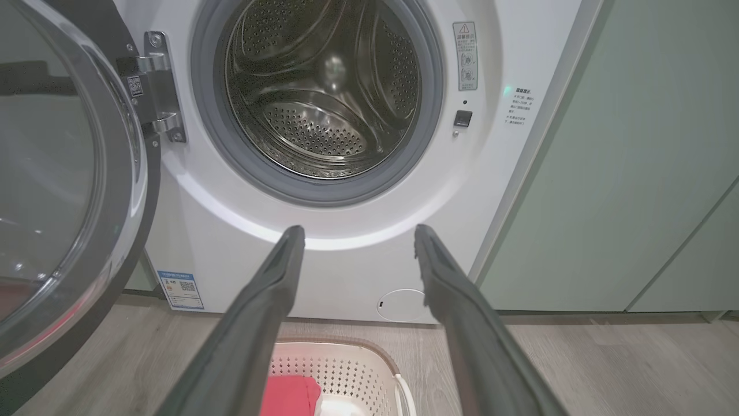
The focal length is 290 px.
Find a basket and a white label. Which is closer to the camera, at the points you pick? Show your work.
Basket: at (353, 368), depth ≈ 47.1 cm
White label: at (465, 35), depth ≈ 34.2 cm
Compare the depths: 34.2 < 47.1
Answer: white label
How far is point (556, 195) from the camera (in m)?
0.465
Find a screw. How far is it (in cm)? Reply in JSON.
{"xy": [155, 39], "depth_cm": 33.1}
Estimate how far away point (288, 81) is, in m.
0.709
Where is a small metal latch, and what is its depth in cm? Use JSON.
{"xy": [145, 71], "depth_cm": 32.4}
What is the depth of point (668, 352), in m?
0.684
